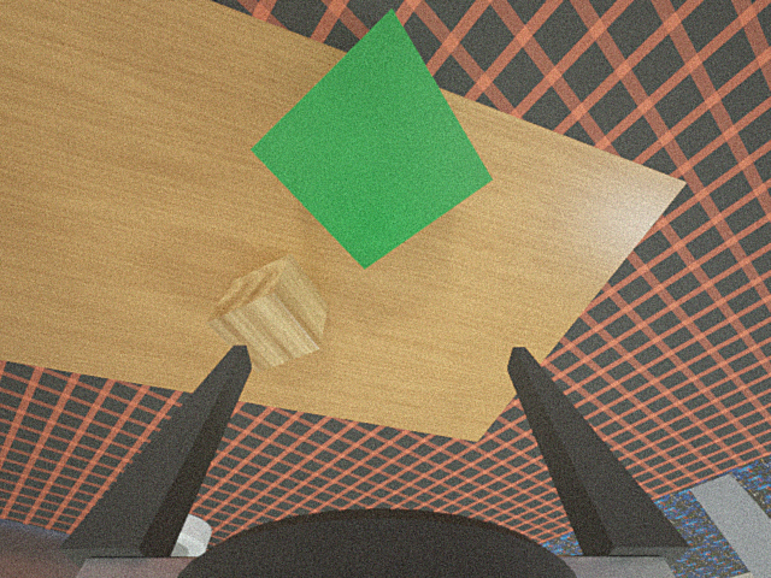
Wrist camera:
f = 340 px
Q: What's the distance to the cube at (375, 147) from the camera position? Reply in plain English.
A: Somewhere near 10.8 cm.
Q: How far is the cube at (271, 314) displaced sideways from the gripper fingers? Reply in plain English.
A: Roughly 5.4 cm left for the cube at (271, 314).
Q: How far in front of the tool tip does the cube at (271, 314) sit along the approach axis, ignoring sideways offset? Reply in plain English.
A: Something like 3.1 cm.
